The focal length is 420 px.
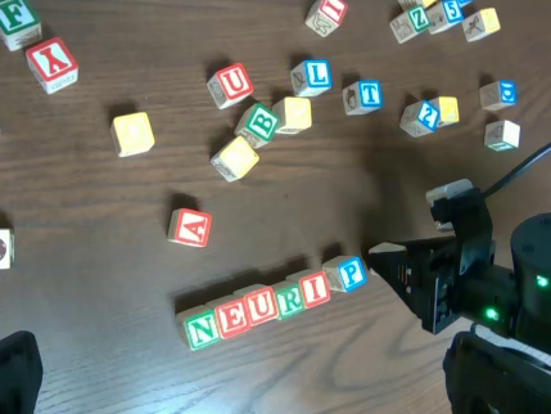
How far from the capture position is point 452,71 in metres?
0.583

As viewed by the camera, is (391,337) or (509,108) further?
(509,108)

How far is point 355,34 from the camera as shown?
0.513m

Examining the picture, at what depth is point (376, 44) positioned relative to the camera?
0.526m

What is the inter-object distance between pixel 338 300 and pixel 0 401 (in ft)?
1.366

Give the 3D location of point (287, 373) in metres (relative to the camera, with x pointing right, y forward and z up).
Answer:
(0.011, 0.437, -0.174)

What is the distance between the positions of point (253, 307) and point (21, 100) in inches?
10.95

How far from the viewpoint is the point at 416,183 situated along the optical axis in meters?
0.538

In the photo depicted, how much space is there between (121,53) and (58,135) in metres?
0.099

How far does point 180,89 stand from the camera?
16.08 inches

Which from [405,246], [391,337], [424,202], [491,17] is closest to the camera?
[405,246]

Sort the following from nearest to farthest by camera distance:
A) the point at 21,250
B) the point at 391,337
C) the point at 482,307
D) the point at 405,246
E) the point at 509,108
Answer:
the point at 21,250 < the point at 482,307 < the point at 405,246 < the point at 391,337 < the point at 509,108

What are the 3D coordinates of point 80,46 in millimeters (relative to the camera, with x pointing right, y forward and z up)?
(-180, 369, 147)

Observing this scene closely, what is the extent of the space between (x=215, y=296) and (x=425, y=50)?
41.8cm

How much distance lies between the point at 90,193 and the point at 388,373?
38.5 centimetres

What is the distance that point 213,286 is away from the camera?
0.408 metres

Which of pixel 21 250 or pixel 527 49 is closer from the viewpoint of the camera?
pixel 21 250

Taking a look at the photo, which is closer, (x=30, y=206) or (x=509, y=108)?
(x=30, y=206)

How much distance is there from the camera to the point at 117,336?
36.3cm

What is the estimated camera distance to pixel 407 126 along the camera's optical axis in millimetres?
523

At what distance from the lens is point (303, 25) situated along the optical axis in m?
0.481

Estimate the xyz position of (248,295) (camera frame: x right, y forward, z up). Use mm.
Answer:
(-26, 392, -83)

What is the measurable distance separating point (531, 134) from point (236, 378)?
1.805 ft
